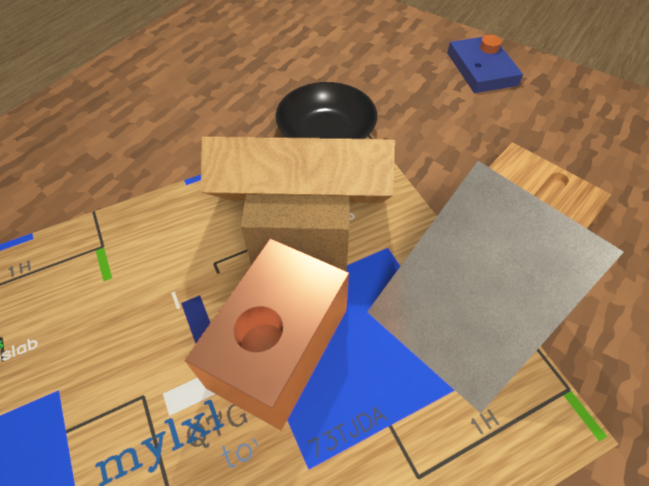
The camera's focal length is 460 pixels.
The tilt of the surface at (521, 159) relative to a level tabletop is 0 deg.
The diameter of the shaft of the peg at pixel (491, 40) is 24 millimetres.
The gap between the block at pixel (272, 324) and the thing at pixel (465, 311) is 18 millimetres.
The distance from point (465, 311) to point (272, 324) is 152 millimetres.
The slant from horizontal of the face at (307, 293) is 0 deg.
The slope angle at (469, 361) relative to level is 42 deg.
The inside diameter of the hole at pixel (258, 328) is 35 millimetres.
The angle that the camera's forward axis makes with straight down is 34 deg.
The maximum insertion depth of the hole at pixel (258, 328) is 32 millimetres.
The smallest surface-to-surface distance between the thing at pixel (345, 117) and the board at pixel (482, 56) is 137 millimetres.
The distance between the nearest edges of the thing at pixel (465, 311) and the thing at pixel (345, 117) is 133 millimetres.
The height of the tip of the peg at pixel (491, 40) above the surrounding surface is 11 millimetres.
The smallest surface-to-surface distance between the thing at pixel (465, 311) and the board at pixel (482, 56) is 222 millimetres.
